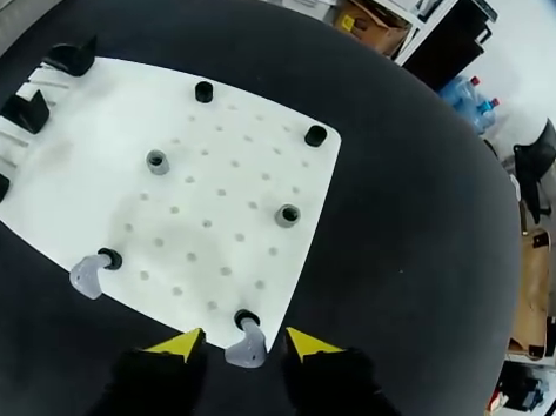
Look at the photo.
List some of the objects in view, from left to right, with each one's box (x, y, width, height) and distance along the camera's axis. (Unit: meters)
- translucent plastic hook: [69, 248, 53, 52], 0.090 m
- translucent plastic hook: [225, 311, 42, 58], 0.095 m

